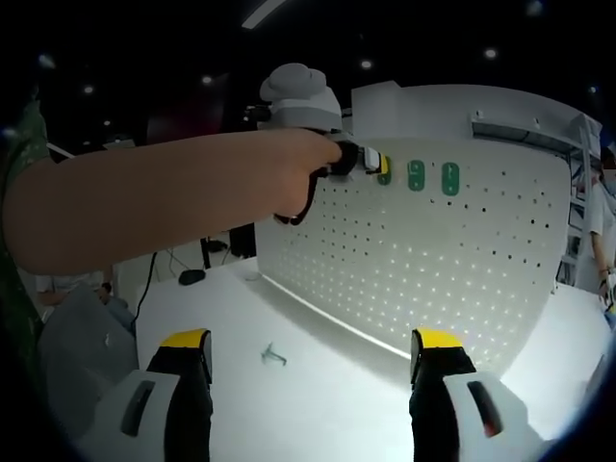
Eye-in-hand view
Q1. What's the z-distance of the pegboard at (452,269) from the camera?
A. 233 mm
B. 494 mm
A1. A

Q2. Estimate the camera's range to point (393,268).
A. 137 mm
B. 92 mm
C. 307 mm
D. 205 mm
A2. C

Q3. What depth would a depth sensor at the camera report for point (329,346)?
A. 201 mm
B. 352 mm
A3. B

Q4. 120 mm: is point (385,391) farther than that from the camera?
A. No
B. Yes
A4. B

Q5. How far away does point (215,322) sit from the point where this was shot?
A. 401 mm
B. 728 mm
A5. A

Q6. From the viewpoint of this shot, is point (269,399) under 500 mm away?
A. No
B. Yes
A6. B

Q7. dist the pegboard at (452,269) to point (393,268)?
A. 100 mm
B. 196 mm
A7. A

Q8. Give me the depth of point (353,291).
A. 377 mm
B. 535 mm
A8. A

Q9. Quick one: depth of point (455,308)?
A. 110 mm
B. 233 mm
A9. B

